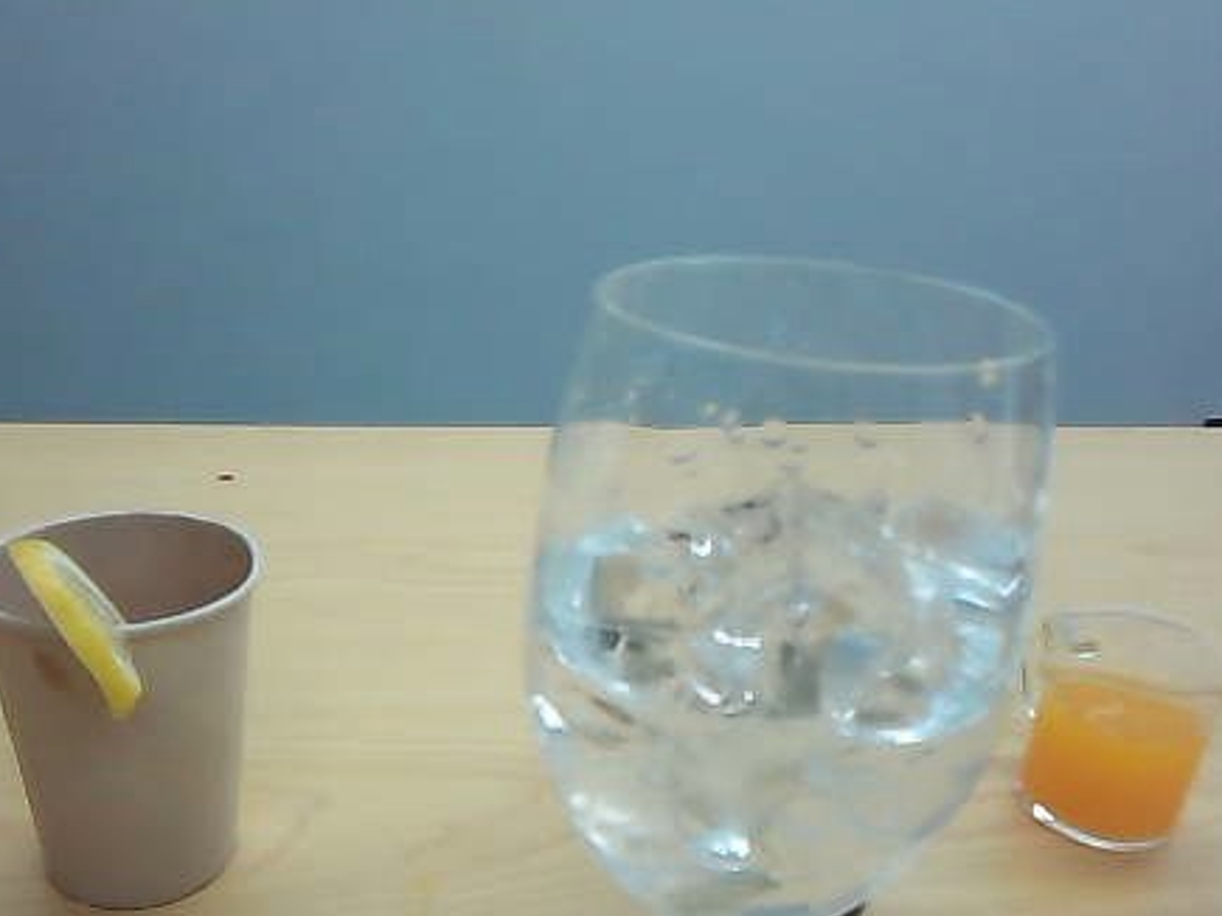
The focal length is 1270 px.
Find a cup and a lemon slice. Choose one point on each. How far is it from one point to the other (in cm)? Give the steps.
Cup: at (136, 796), depth: about 33.4 cm
Lemon slice: at (80, 608), depth: about 28.2 cm
Gap in the image plane: about 4.9 cm
Depth gap = 33.4 - 28.2 = 5.2 cm
Total distance = sqrt(gap in the image plane^2 + depth gap^2) = sqrt(4.9^2 + 5.2^2) = 7.1 cm
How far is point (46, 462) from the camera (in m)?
0.66
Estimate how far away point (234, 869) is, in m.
0.37
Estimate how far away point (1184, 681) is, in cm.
41.1
